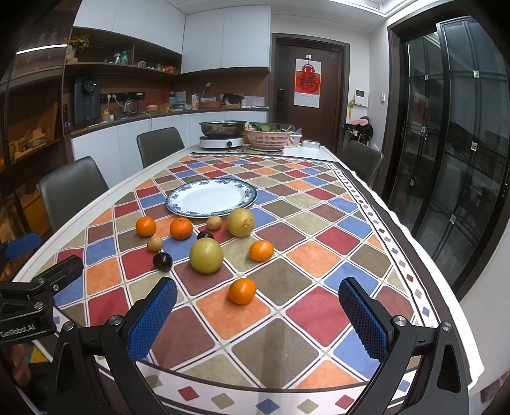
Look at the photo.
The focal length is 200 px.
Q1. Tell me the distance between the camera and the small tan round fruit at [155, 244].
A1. 28.2 cm

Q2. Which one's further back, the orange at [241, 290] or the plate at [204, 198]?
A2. the plate

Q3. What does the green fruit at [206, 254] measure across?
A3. 4.6 cm

